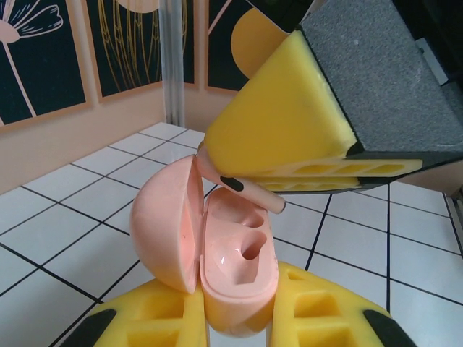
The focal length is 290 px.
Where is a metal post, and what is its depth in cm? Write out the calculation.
Pixel: (172, 65)
Endpoints: (161, 63), (182, 63)
Apparent size = 182 - 161 = 21 px
Actual size ~ 5.6 cm
Distance from the camera = focal length * actual size / apparent size = 290 * 5.6 / 21 = 77.3 cm
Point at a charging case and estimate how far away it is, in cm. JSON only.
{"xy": [239, 279], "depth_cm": 7.5}
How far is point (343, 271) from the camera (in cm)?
37.8
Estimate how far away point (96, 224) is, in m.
0.430
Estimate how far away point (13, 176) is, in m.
0.490
